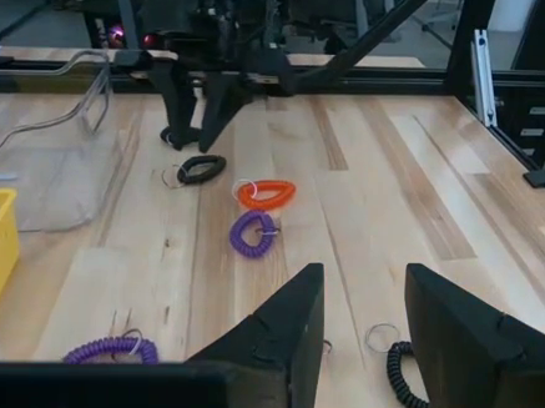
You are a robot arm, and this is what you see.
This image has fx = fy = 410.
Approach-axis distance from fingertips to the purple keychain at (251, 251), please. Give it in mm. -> around 230 mm
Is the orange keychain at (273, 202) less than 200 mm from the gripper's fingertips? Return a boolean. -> false
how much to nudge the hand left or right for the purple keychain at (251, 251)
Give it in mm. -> left 82 mm
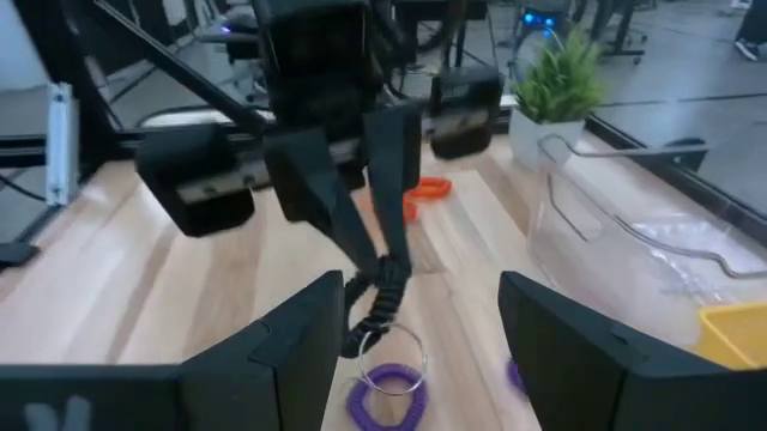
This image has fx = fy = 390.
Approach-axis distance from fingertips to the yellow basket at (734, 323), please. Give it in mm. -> around 108 mm
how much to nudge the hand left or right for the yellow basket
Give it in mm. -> right 208 mm
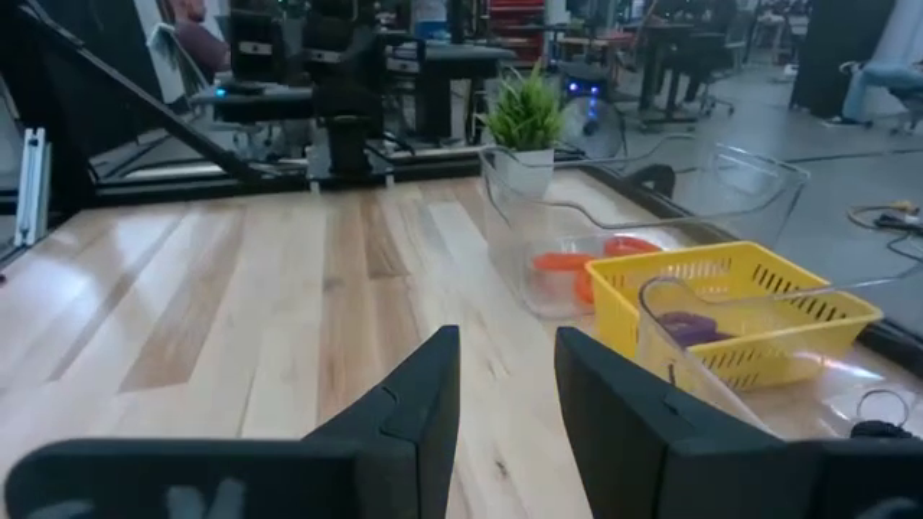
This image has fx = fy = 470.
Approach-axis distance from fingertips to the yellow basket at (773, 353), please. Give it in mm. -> around 151 mm
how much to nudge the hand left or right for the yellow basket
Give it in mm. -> right 179 mm
